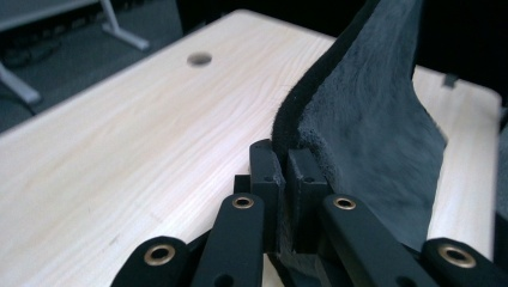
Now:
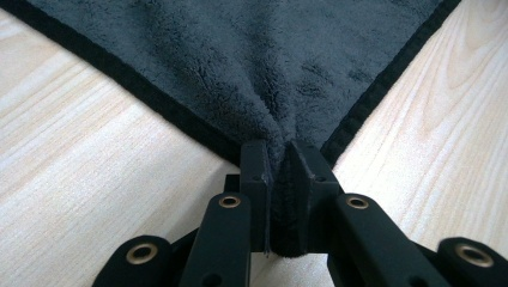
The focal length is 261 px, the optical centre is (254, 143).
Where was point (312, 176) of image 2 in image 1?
on the gripper
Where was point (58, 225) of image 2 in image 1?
out of view
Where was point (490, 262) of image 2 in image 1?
on the gripper
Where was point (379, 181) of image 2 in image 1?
out of view
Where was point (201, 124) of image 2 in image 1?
out of view
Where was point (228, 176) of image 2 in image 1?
on the gripper
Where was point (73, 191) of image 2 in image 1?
out of view
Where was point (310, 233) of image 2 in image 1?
on the gripper
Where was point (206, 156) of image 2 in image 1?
out of view
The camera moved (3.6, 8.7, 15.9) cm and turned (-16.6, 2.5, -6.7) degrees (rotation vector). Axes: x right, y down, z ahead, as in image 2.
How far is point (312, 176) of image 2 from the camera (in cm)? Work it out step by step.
In image 1: it moves with the camera, so can't triangulate
Estimated depth ≈ 7.6 cm
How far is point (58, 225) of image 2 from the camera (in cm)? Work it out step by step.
In image 1: out of view, so can't triangulate
Estimated depth ≈ 9.7 cm
